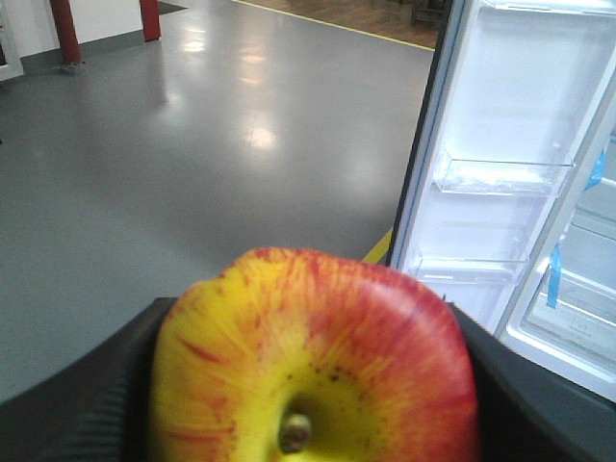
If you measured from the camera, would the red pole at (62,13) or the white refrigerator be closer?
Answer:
white refrigerator
